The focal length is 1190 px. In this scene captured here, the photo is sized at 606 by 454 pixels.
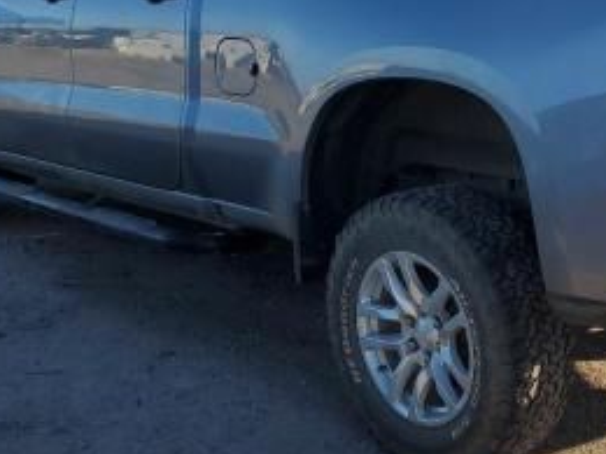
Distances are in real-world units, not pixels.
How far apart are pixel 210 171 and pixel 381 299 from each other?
38.5 inches

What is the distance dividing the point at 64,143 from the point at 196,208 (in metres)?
1.03

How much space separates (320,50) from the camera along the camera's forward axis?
3.78 meters

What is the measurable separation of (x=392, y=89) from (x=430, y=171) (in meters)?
0.39

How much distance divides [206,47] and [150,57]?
1.28 ft

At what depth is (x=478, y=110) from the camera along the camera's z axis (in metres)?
3.70

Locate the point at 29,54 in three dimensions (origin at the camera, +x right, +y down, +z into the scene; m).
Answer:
(-1.21, -0.77, 5.49)

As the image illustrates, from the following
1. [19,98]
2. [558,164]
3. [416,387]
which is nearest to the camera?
[558,164]

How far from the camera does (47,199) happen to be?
553 cm

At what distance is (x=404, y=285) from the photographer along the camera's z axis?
3621 mm

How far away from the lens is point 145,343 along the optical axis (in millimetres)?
4838

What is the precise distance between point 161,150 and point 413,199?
4.53ft

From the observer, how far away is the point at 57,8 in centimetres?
524

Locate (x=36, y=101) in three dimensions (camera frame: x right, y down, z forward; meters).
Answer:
(-1.17, -0.56, 5.47)

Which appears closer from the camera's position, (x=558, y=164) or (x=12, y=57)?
(x=558, y=164)

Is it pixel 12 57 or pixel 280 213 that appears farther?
pixel 12 57

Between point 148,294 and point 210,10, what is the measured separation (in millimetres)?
1646

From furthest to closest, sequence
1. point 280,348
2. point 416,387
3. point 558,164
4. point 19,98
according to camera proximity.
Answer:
point 19,98 → point 280,348 → point 416,387 → point 558,164

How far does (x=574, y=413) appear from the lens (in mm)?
4022

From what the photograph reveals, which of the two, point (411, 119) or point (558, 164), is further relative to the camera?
point (411, 119)

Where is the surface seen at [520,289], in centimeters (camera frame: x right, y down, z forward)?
(60, 18, 326)

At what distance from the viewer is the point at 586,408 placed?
160 inches

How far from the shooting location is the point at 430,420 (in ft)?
11.7
